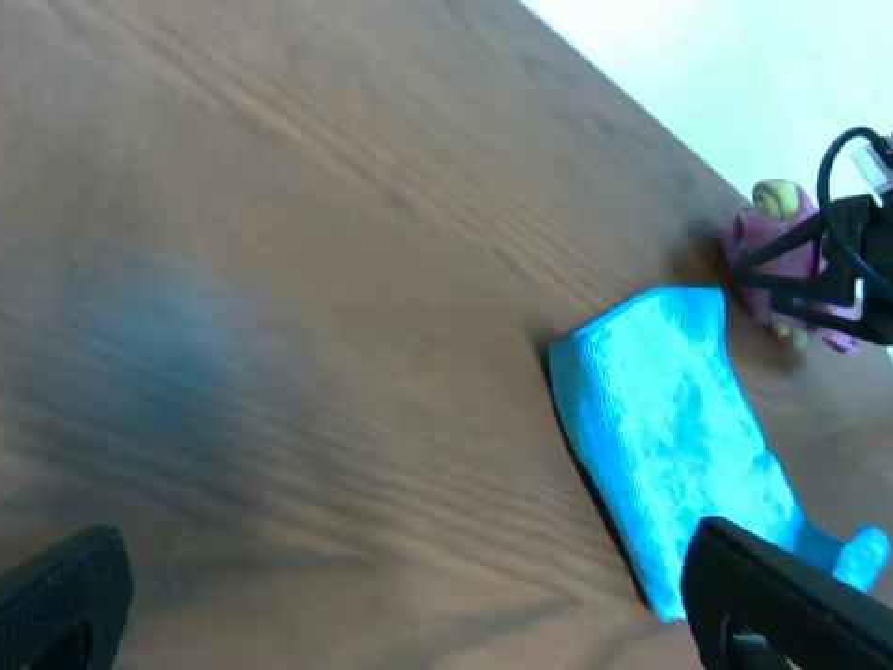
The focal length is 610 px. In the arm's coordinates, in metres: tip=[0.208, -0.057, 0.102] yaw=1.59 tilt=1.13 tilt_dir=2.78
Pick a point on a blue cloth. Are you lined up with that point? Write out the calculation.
Blue cloth: at (657, 415)
Going straight down, the gripper lands at: (142, 613)
Gap right in the image ~ 0.273 m
Gap up in the image ~ 0.127 m
Image right, in the arm's axes = (cos(yaw), sin(yaw)) = (cos(1.59), sin(1.59)) = (-0.019, 1.000)
Image up, in the arm's axes = (-sin(yaw), cos(yaw)) = (-1.000, -0.019)
Move = gap right * image right + gap up * image up = 0.273 * (-0.019, 1.000) + 0.127 * (-1.000, -0.019) = (-0.132, 0.271) m
Goal = tip + move = (0.208, -0.057) + (-0.132, 0.271) = (0.076, 0.214) m
Length of the move = sqrt((-0.132)**2 + 0.271**2) = 0.301 m
Lined up (within 0.02 m)? 0.301 >= 0.02, so no
